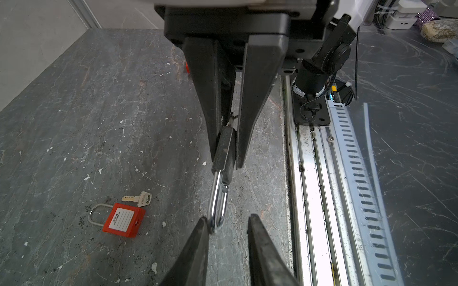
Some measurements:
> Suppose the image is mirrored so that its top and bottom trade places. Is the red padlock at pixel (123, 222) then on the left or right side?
left
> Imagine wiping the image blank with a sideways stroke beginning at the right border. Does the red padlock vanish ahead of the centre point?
no
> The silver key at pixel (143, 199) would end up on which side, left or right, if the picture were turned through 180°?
right
